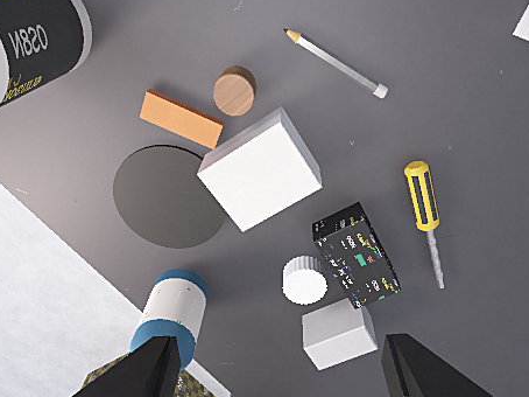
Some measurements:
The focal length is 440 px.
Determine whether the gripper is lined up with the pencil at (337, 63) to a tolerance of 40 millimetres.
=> no
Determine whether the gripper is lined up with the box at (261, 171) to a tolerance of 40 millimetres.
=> yes
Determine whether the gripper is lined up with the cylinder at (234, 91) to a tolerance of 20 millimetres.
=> no
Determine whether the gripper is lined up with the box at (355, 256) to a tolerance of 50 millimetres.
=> no
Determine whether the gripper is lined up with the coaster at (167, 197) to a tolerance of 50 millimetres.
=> no
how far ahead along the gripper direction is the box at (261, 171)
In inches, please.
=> 7.7
